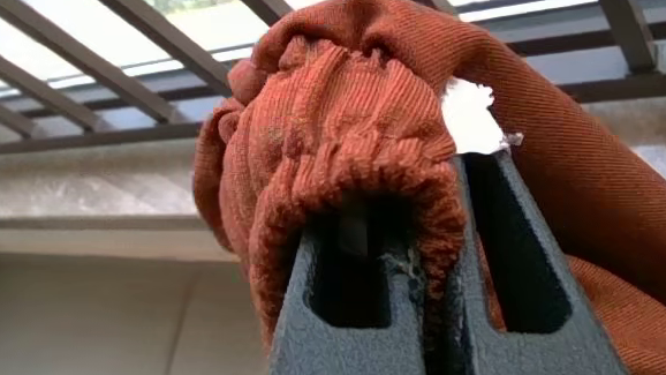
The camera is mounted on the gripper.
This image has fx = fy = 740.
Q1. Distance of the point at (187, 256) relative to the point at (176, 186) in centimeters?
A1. 25.2 centimeters.

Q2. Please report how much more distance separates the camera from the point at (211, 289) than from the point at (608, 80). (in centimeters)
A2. 58.7 centimeters.

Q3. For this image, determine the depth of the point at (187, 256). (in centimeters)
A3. 111.0 centimeters.

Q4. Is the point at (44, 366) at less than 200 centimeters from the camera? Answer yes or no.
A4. Yes.

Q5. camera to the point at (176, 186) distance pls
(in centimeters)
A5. 88.1 centimeters.

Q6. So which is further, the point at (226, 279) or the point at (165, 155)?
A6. The point at (226, 279).

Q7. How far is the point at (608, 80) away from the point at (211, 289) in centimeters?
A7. 74.3 centimeters.

